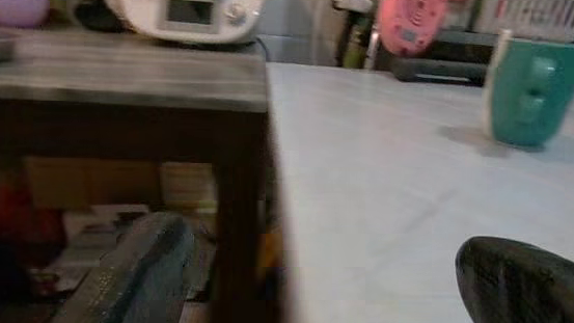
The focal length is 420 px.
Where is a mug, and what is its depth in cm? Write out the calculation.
Position in the image: (526, 90)
Edge pixels: (518, 146), (544, 42)
Size in the image = √((544 − 518)² + (146 − 42)²) = 107 px
Actual size ≈ 9.3 cm
Distance from the camera = focal length × actual size / size in the image = 420 × 9.3 / 107 = 36.5 cm
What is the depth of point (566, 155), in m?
0.410
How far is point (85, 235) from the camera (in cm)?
101.6
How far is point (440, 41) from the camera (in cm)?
83.8
